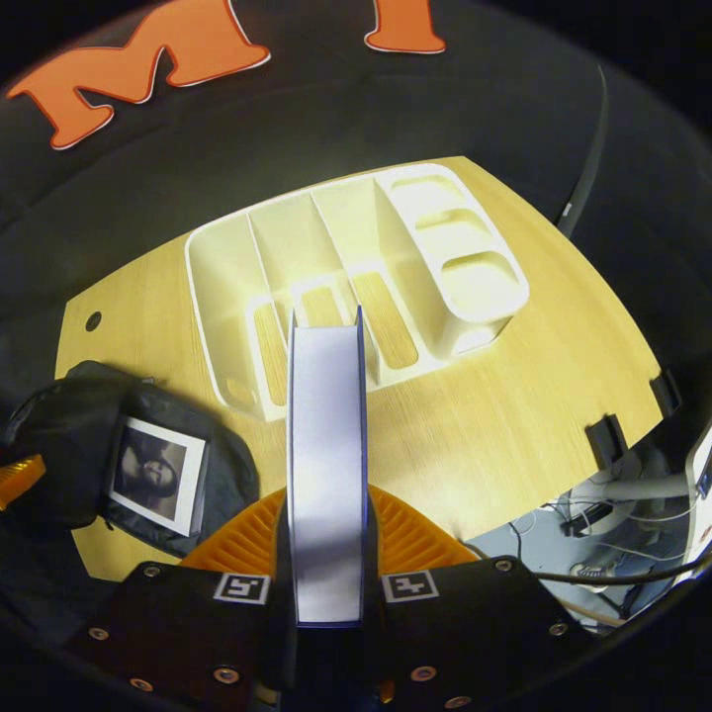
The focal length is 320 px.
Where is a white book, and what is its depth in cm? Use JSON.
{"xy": [327, 456], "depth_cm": 12.3}
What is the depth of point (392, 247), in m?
0.378
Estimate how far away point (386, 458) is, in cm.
36.5
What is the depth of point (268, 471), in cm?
38.8
